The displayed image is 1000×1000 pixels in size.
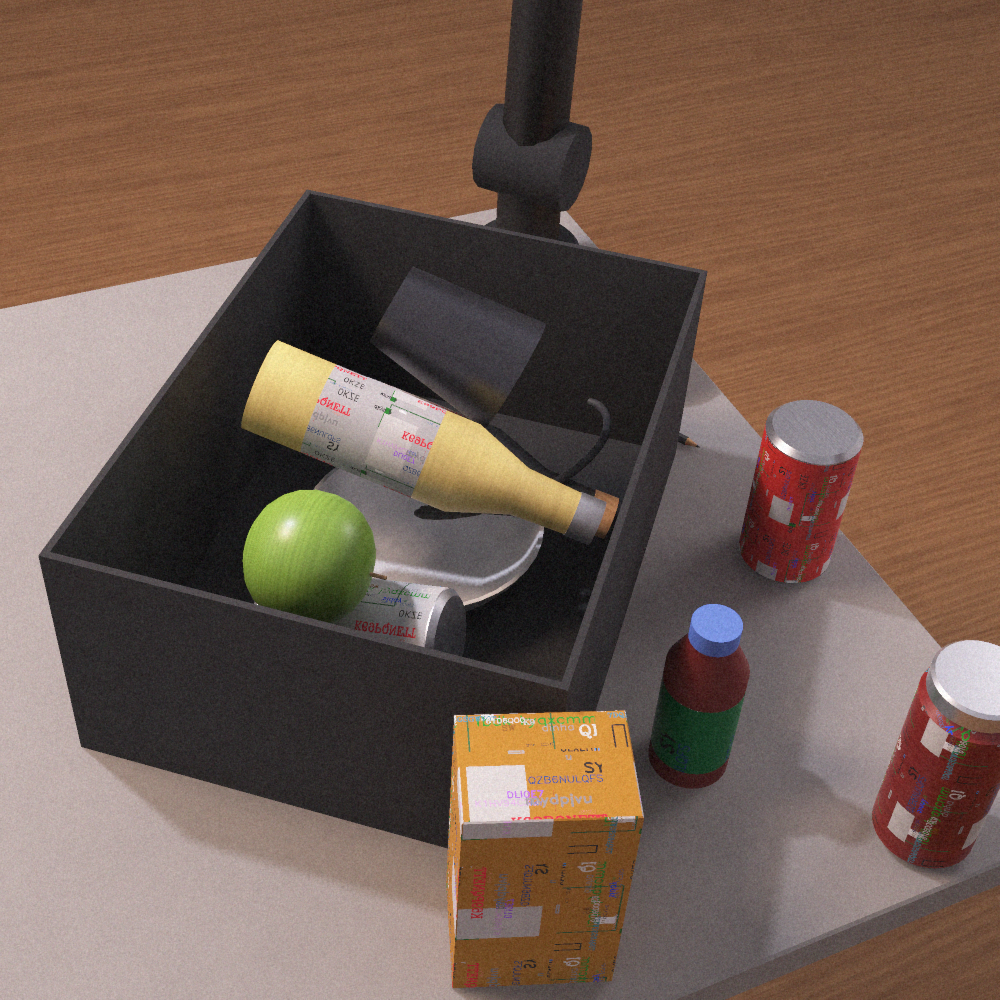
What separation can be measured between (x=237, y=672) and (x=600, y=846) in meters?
0.23

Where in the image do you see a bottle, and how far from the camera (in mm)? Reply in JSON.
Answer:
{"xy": [405, 444], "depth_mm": 931}

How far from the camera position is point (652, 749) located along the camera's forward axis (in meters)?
0.95

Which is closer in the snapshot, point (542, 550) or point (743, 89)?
point (542, 550)

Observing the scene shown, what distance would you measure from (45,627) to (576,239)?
1.906 ft

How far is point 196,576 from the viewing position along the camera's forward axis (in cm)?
105.3

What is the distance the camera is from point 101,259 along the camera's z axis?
2557 millimetres

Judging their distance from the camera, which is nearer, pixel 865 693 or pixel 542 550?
pixel 865 693

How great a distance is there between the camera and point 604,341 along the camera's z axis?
1.12m

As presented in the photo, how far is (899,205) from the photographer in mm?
2813

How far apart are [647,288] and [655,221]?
169.5 centimetres

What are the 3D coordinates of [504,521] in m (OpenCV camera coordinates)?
(0.003, 0.015, 1.079)

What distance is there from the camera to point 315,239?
113.6 centimetres

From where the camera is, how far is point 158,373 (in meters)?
1.22

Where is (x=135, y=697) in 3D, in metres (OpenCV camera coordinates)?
(-0.215, 0.116, 0.893)

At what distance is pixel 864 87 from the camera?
10.312 ft

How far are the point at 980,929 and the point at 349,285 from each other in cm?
106.9

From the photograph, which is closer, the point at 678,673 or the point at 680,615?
the point at 678,673
